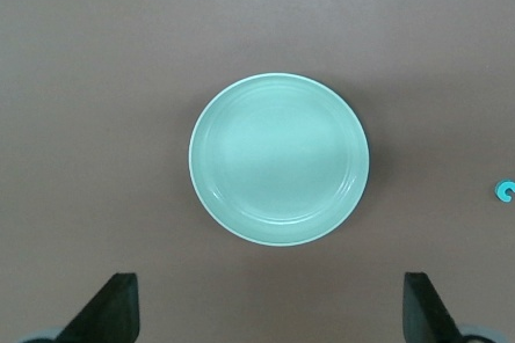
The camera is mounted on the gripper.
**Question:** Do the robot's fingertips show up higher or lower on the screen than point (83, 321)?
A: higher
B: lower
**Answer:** A: higher

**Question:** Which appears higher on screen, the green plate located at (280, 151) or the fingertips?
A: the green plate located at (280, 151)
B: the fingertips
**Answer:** A: the green plate located at (280, 151)

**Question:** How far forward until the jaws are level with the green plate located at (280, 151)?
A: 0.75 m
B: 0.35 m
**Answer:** B: 0.35 m

